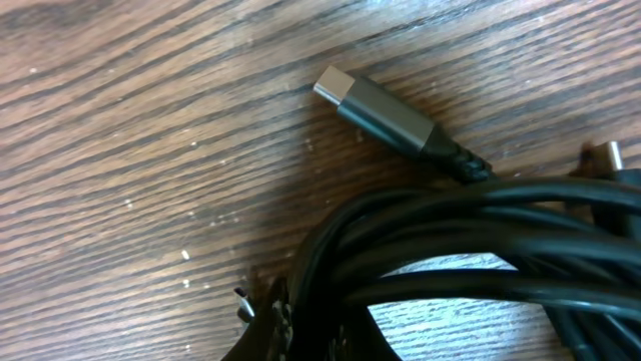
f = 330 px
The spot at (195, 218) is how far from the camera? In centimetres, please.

9.7 centimetres

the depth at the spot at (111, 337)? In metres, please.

0.118 metres

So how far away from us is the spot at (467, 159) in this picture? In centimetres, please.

7.5 centimetres

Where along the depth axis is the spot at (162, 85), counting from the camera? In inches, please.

3.4 inches

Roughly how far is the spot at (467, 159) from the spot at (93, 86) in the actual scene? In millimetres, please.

99 millimetres

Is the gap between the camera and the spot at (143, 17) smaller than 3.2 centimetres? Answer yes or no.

no

